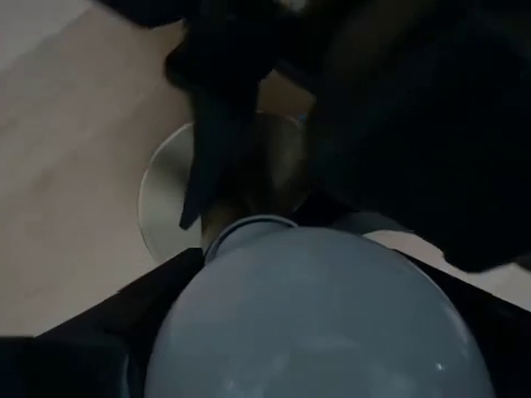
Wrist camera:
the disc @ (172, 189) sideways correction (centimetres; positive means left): 5
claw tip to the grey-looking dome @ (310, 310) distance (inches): 2
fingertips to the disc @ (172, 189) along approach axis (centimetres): 8
